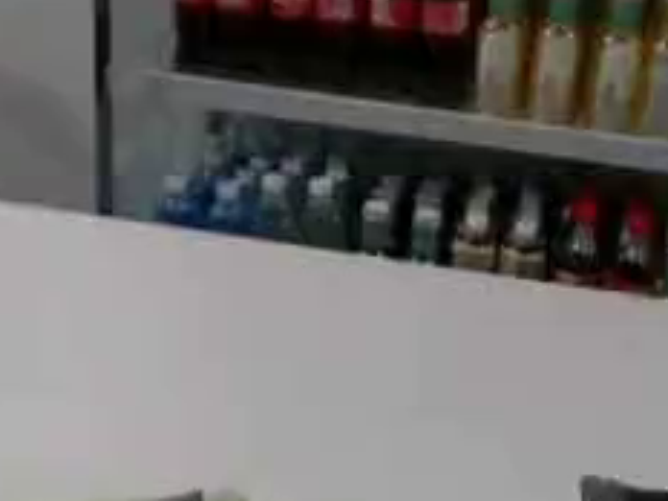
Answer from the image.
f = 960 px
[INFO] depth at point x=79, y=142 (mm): 2092
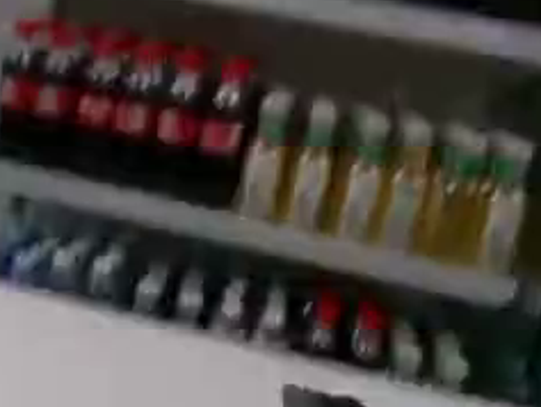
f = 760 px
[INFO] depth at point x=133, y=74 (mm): 1194
